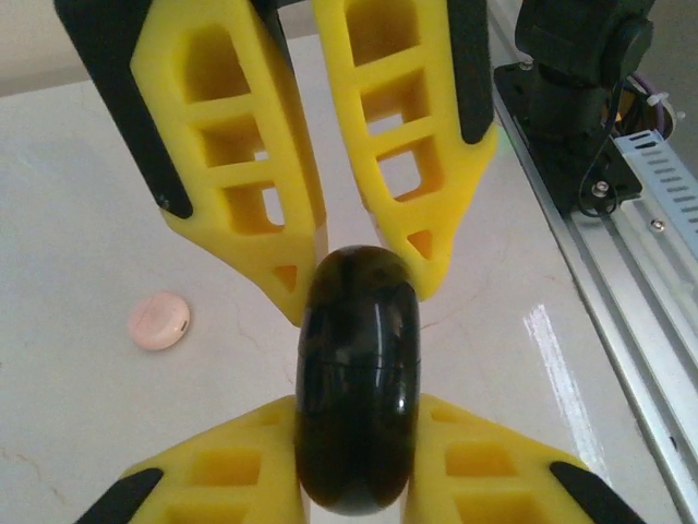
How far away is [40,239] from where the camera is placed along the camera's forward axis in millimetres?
431

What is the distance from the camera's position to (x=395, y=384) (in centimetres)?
6.3

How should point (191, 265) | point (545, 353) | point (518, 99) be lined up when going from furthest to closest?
point (518, 99) > point (191, 265) > point (545, 353)

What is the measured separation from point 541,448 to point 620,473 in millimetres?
261

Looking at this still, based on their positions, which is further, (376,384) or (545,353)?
(545,353)

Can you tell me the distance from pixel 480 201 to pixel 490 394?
0.561ft

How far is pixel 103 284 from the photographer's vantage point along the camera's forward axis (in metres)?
0.391

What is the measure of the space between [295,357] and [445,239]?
0.873 ft

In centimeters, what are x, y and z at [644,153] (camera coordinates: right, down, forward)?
(26.6, -9.6, 38.4)

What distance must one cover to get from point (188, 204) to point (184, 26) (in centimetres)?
2.8

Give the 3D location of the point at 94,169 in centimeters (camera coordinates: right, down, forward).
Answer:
(-28.7, -10.1, 47.8)

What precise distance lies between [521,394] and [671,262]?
0.161m

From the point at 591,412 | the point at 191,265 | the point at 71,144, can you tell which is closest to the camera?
the point at 591,412

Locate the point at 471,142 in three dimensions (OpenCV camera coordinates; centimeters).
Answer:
(2.1, -2.0, 7.3)

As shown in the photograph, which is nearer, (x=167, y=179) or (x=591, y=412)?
(x=167, y=179)

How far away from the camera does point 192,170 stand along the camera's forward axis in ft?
0.236

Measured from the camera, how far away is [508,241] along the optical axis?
358mm

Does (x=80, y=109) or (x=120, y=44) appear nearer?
(x=120, y=44)

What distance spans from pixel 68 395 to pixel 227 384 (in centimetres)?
13.2

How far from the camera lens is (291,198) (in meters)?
0.076

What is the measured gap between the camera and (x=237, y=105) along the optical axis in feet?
0.224

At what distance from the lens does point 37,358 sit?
358mm

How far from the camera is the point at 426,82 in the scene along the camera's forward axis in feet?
0.224
